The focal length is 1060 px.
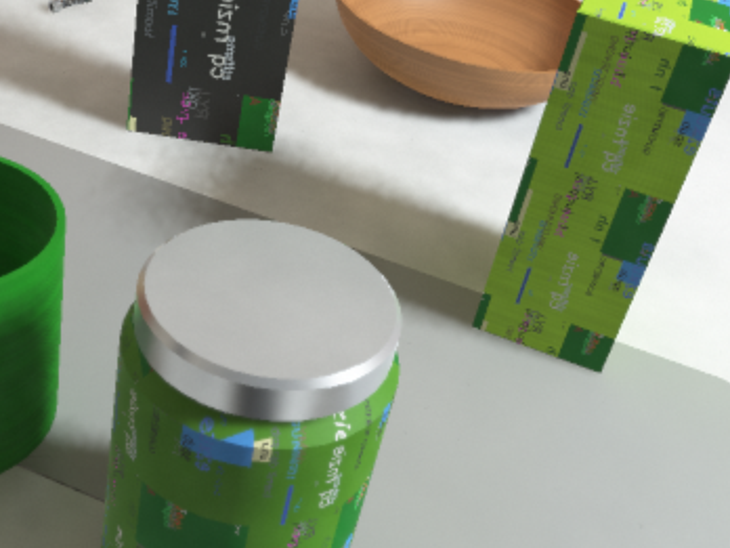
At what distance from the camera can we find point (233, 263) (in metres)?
0.30

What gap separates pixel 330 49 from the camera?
0.73m

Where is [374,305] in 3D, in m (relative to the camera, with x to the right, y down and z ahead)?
(0.002, 0.009, 0.303)

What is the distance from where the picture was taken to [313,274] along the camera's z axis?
309mm

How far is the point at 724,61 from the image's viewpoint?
408 millimetres

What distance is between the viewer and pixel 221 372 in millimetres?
269

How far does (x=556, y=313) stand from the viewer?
0.49m

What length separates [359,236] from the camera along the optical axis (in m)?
0.55

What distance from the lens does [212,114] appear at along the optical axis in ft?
1.93

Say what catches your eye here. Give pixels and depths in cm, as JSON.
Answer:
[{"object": "jar", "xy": [244, 435], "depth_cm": 27.7}, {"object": "bowl", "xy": [458, 26], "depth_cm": 78.3}]

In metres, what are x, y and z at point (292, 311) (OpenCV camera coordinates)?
(-0.020, 0.010, 0.293)
